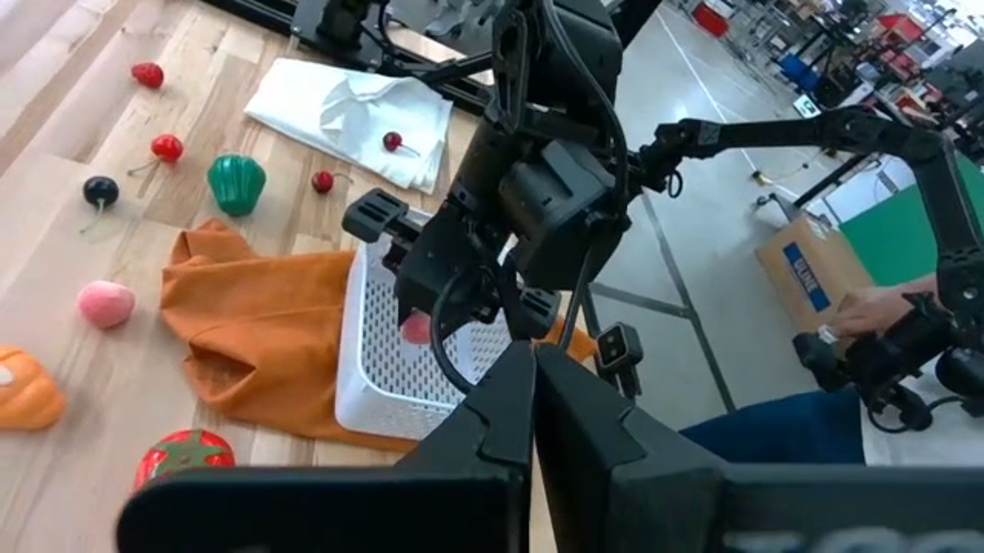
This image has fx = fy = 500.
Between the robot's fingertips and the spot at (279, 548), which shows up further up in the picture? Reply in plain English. In the picture, the robot's fingertips appear further up.
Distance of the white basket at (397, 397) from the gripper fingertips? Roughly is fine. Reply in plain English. 25 cm away.
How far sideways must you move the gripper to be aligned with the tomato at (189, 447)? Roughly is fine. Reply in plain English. That's 20 cm to the left.
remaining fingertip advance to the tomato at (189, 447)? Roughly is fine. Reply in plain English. About 15 cm.
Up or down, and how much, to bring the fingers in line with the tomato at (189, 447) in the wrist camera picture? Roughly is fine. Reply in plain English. A correction of 15 cm down.
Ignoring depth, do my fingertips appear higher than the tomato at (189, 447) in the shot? Yes.
